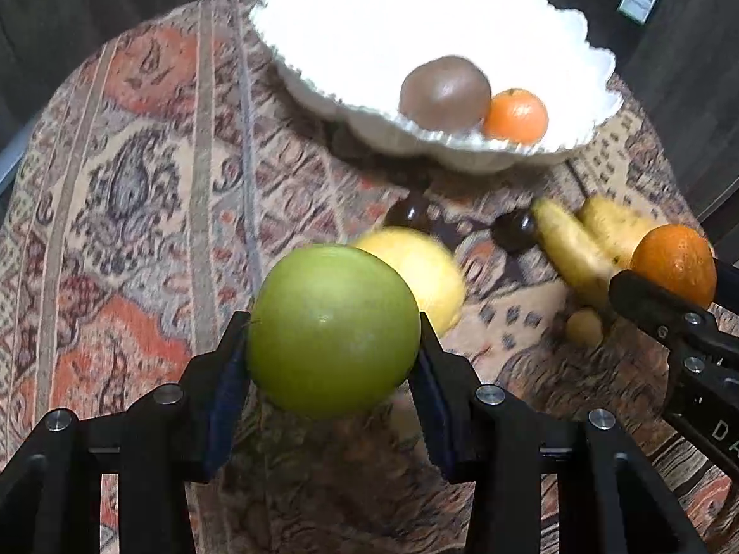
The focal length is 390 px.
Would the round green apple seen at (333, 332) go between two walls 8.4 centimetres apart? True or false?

True

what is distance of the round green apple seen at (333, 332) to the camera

86 millimetres or so.

